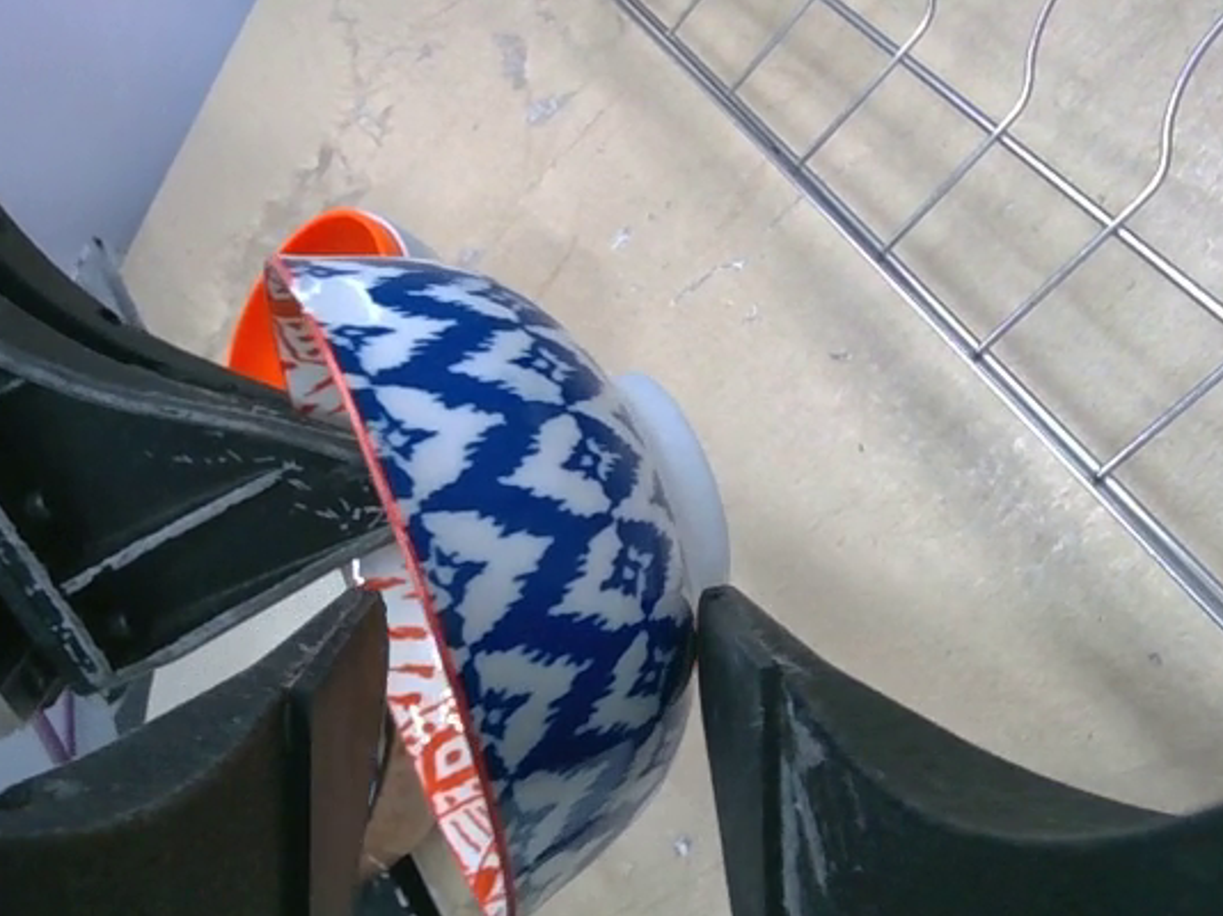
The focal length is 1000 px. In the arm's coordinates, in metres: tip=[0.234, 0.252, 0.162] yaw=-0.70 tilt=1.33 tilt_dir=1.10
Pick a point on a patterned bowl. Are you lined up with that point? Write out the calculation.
Patterned bowl: pixel (543, 479)
Where the gripper would land if it went straight down: (946, 705)
Error right in the picture ≈ 0.021 m (as if seen from straight overhead; perspective puts the point's pixel left of the landing spot)
Error up in the picture ≈ 0.008 m
Picture right, in the arm's axes = (cos(yaw), sin(yaw)) = (cos(-0.70), sin(-0.70)) = (0.765, -0.644)
Picture up, in the arm's axes = (-sin(yaw), cos(yaw)) = (0.644, 0.765)
Move = error right * picture right + error up * picture up = 0.021 * (0.765, -0.644) + 0.008 * (0.644, 0.765) = (0.021, -0.007) m
New position = tip + move = (0.234, 0.252) + (0.021, -0.007) = (0.255, 0.245) m
Length of the move = sqrt(0.021^2 + (-0.007)^2) = 0.022 m
Lined up (within 0.02 m)? 0.022 >= 0.02, so no
